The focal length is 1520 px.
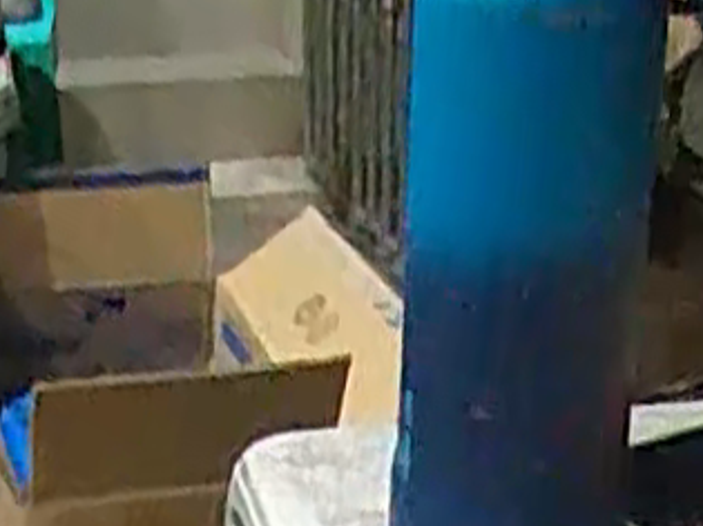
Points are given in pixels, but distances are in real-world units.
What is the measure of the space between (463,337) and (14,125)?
0.737 m

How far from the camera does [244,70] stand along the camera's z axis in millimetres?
2962

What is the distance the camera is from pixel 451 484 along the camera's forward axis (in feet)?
2.990

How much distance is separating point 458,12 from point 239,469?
23.7cm

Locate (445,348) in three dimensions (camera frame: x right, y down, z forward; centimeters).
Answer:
(5.1, 4.7, 82.8)

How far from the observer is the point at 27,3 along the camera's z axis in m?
2.034

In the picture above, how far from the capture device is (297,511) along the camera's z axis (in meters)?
0.662

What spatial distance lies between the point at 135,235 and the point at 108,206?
0.038m

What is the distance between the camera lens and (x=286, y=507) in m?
0.663

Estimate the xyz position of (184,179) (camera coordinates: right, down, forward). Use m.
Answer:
(-0.157, -0.079, 1.430)

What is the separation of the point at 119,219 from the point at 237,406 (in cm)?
43.8

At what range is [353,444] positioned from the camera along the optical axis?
0.702 meters

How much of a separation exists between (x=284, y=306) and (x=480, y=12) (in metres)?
0.841

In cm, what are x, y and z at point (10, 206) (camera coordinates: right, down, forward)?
(-32.3, -5.4, 143.2)

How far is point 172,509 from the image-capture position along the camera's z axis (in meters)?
1.090

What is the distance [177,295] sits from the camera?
1.437m

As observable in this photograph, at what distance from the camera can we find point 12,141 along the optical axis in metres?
1.431
